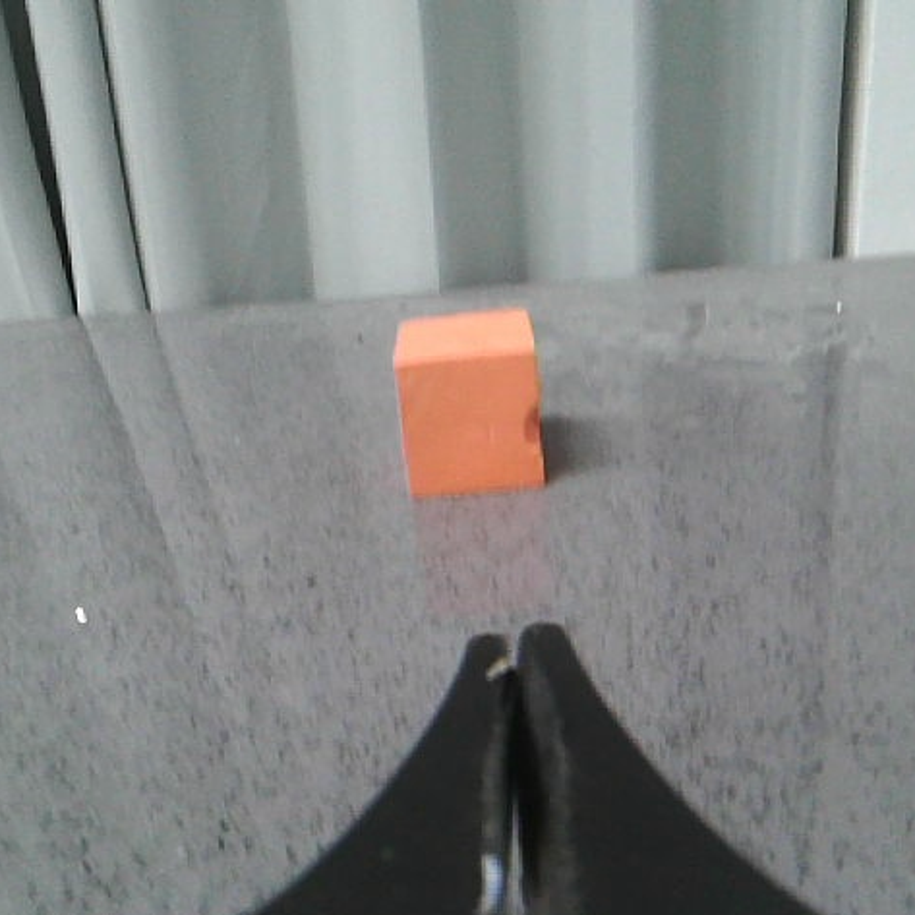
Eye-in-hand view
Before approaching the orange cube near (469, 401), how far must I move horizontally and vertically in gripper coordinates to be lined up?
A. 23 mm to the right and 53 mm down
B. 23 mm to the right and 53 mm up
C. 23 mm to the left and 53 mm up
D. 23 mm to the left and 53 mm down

D

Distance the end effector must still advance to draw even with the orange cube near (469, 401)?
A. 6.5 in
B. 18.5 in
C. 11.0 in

C

